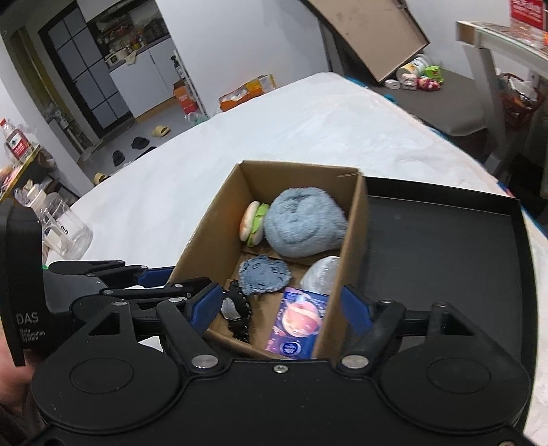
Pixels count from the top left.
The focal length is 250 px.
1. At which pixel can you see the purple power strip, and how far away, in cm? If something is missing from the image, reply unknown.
unknown
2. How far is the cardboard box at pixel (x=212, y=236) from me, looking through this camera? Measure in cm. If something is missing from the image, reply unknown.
The depth is 27.7 centimeters.
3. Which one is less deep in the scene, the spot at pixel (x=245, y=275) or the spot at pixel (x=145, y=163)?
I'd say the spot at pixel (x=245, y=275).
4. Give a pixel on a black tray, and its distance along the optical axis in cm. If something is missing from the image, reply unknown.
(x=445, y=260), 26.2 centimeters
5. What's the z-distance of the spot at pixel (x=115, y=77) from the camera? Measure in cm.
Estimated at 187.9 centimeters.
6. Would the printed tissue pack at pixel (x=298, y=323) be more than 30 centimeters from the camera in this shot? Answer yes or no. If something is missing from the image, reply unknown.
No.
